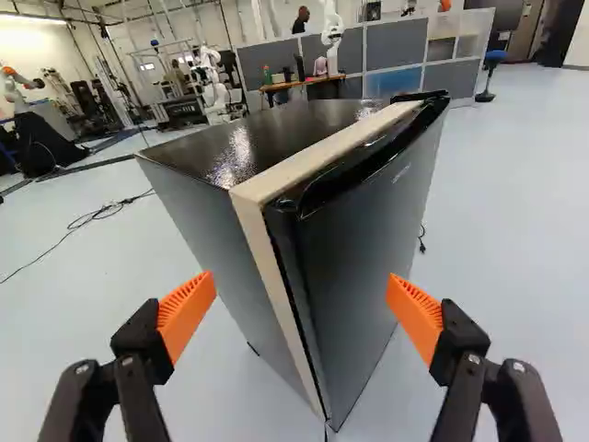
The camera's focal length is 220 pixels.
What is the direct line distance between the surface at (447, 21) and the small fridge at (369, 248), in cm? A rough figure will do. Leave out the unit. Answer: 414
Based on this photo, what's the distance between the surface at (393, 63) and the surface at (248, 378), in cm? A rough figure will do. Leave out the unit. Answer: 394
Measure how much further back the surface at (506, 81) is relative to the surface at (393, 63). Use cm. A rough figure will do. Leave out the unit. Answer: 173
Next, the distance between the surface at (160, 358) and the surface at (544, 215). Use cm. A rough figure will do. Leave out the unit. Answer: 191
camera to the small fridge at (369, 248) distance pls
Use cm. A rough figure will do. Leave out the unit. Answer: 35
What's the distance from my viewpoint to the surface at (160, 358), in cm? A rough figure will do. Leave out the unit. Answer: 11
